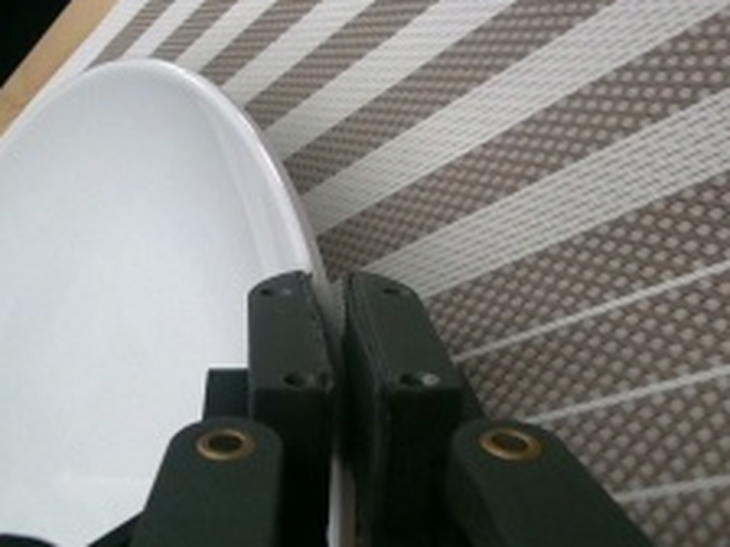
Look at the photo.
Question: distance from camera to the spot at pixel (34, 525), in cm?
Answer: 18.2cm

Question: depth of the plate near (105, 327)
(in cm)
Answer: 18.1cm

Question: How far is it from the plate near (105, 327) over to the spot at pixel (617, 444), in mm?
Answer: 131mm

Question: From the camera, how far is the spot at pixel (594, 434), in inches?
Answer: 4.0in

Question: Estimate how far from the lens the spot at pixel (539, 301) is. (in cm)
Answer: 11.3cm

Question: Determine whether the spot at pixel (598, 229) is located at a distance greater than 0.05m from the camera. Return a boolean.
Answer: True

